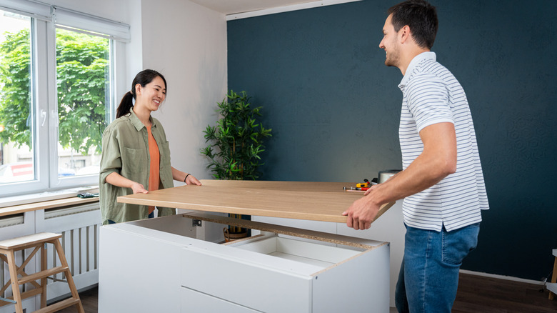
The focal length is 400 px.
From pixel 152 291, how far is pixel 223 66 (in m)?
3.91

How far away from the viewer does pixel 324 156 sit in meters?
4.60

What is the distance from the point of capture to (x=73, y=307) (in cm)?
306

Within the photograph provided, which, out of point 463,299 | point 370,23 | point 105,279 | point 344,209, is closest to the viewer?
point 344,209

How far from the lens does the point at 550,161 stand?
3.54 m

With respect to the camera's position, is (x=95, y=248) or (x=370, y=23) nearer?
(x=95, y=248)

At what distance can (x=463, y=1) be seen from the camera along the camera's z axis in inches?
150

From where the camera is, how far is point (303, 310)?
1146 millimetres

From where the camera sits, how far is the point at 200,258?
1422 mm

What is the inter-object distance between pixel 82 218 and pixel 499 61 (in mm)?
3878

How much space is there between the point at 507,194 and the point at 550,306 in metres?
0.98

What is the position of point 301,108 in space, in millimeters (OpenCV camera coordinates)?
(271, -563, 4711)

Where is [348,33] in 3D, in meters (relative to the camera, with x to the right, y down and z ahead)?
(0.76, -1.34, 4.38)

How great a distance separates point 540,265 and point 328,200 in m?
3.05

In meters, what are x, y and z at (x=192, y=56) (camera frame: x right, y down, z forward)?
(-0.99, -1.14, 4.62)

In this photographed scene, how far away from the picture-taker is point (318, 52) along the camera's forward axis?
456 centimetres

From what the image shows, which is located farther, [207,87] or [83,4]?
[207,87]

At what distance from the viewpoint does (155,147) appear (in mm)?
2396

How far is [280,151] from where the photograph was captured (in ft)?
16.0

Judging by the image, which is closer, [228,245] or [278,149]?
[228,245]

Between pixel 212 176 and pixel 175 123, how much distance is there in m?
0.90

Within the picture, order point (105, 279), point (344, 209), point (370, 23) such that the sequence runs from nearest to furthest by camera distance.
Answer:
point (344, 209)
point (105, 279)
point (370, 23)

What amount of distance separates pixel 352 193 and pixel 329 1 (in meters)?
3.20
